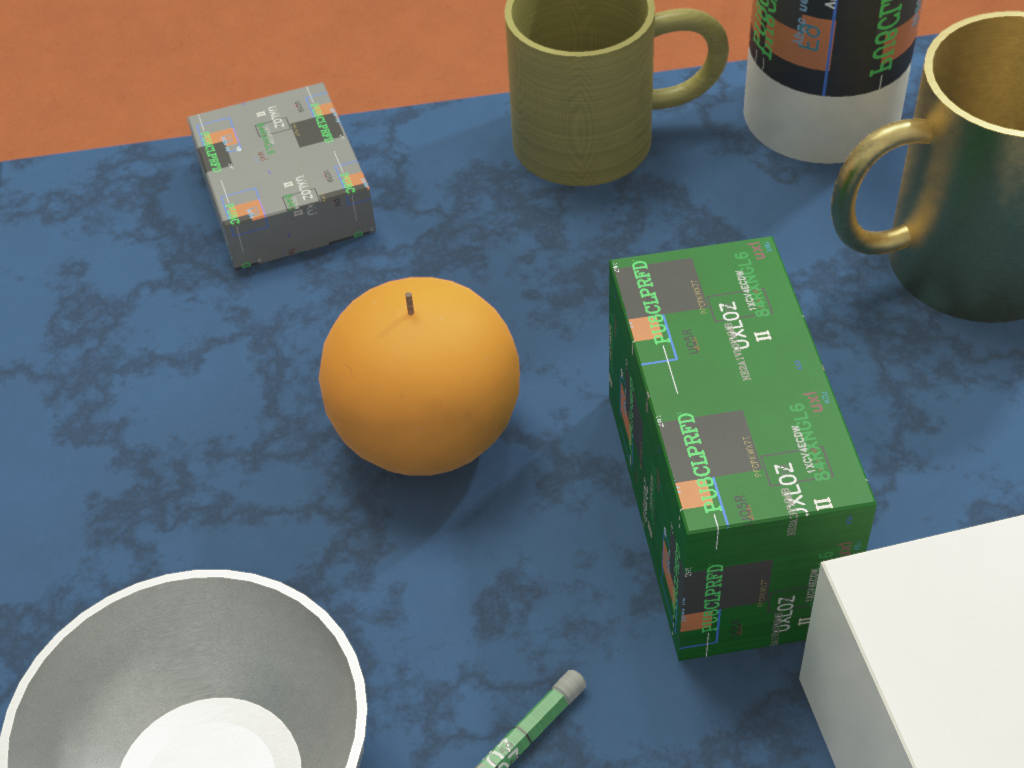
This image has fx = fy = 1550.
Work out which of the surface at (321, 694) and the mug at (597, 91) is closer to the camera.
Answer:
the surface at (321, 694)
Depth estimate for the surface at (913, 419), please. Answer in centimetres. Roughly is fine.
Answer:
63 cm
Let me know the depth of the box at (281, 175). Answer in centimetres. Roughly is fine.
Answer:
70 cm
